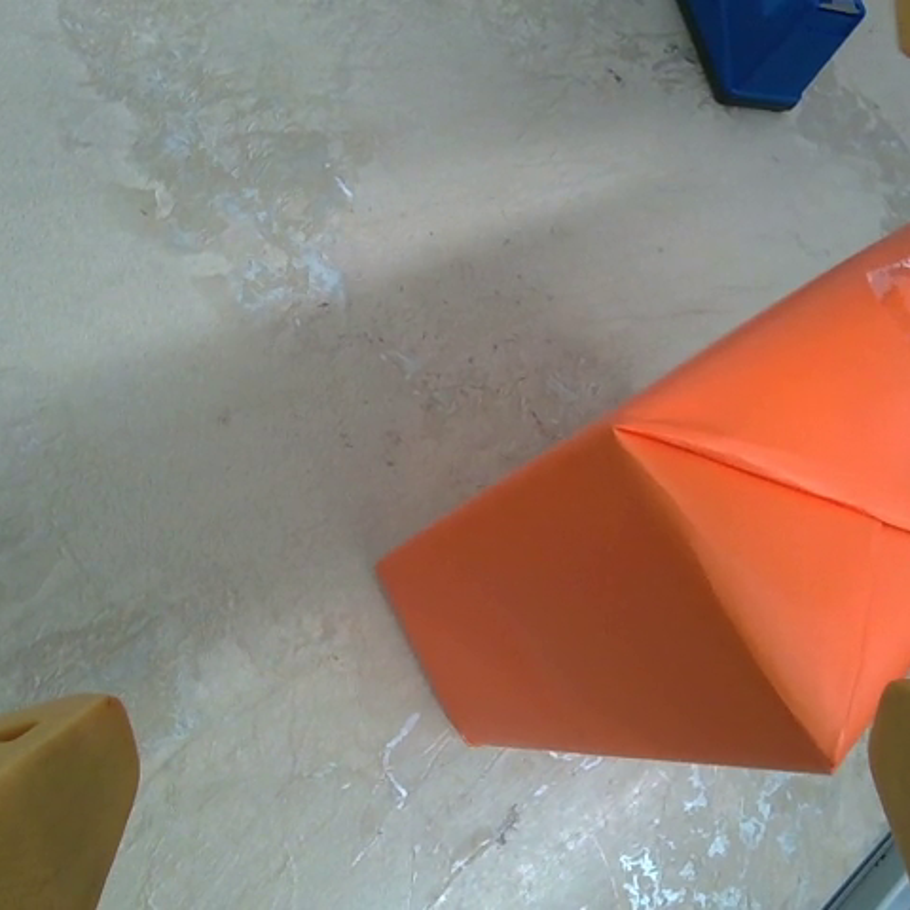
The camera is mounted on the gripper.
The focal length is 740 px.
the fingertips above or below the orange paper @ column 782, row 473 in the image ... below
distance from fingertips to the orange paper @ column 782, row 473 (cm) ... 7.2
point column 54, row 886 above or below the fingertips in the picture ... below
